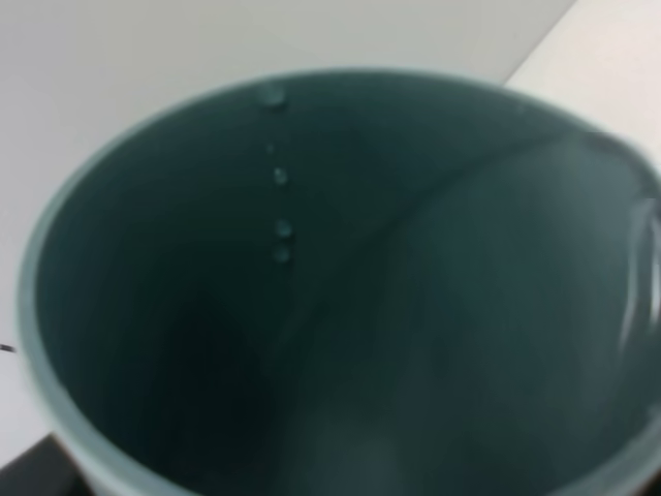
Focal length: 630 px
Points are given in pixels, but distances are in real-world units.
The distance from pixel (660, 144) to pixel (246, 32) is 188 mm.
Between pixel (469, 30) and pixel (660, 144), the one that comes first in depth is pixel (660, 144).
Pixel (508, 41) and pixel (45, 18) are 223 mm apart.
From the lens, pixel (246, 32) is about 296 mm away.
Pixel (508, 41) has a depth from the camera of 331 mm.
The depth of pixel (45, 18) is 273 mm.
The depth at pixel (447, 26) is 319 mm.
